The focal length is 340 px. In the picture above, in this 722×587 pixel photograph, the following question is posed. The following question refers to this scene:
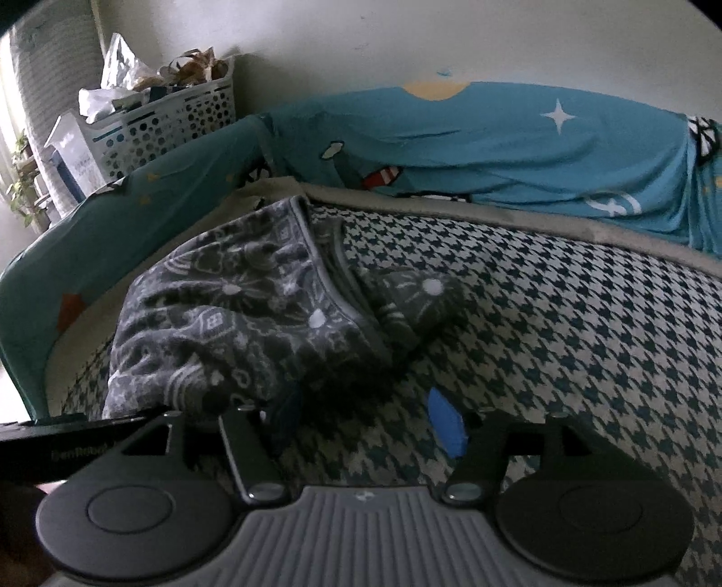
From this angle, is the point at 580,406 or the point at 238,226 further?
the point at 238,226

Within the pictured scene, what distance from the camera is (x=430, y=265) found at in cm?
35.0

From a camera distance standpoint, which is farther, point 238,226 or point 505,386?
point 238,226

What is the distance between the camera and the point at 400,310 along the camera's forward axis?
254mm

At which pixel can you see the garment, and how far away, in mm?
[234, 324], 224 mm

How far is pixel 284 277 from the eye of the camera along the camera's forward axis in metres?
0.292

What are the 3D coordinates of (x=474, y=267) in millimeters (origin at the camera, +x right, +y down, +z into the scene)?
(111, -44, 326)

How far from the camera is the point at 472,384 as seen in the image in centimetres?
23.7

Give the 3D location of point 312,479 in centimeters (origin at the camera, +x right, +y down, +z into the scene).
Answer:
(-3.5, 11.2, 20.2)

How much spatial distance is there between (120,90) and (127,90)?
0.017m

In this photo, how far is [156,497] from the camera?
47 mm

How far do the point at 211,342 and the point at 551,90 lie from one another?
1.543 feet

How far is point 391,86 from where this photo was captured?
441mm

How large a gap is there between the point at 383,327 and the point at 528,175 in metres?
0.293

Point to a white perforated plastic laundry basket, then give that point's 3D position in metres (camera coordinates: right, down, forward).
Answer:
(172,130), at (-0.373, -0.349, 0.504)

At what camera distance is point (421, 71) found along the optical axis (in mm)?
438

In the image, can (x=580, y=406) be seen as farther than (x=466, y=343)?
No

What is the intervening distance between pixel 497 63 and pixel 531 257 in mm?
312

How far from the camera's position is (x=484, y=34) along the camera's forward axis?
34.5cm
